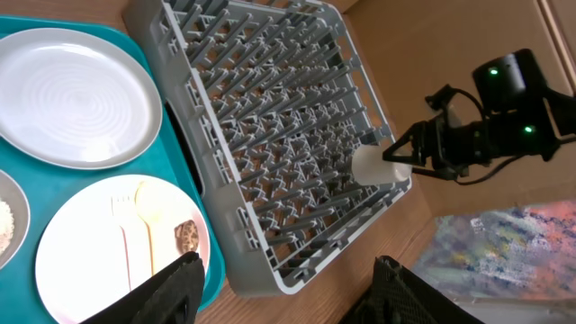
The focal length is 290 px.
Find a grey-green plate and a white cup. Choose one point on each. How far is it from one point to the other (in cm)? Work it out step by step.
Grey-green plate: pixel (76, 94), depth ~ 36.7 cm
White cup: pixel (371, 166), depth ~ 51.3 cm
Gap in the image plane ~ 42.3 cm
Depth gap = 51.3 - 36.7 = 14.6 cm
Straight-line distance = sqrt(gap in the image plane**2 + depth gap**2) = sqrt(42.3**2 + 14.6**2) = 44.7 cm
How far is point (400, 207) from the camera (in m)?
0.853
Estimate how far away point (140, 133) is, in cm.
40.6
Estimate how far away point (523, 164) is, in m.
0.800
